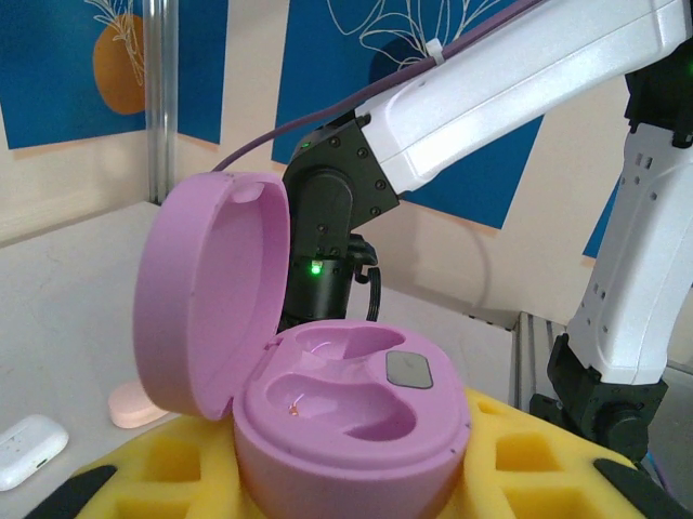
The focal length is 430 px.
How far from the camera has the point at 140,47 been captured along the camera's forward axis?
28.85 inches

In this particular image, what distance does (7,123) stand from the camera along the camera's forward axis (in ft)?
1.883

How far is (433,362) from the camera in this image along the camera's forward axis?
8.5 cm

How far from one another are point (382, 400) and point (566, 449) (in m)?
0.029

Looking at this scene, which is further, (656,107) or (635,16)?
(656,107)

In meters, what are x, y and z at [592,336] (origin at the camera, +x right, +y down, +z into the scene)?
(0.202, 0.064, 0.346)

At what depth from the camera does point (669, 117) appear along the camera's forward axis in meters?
0.270

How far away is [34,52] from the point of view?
578 mm

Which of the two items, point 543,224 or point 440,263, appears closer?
point 543,224

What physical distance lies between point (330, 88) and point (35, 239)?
1.668ft

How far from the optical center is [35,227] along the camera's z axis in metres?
0.656

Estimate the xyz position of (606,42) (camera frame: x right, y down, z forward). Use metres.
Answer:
(0.142, -0.118, 0.230)

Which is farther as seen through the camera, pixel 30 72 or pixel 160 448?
pixel 30 72

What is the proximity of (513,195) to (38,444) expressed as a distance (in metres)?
0.640

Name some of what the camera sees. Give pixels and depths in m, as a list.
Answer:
- open lilac charging case (347, 422): 0.072 m

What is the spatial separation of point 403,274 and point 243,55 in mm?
469

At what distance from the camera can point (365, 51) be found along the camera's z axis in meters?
0.651

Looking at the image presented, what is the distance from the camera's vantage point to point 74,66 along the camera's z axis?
63.6 cm
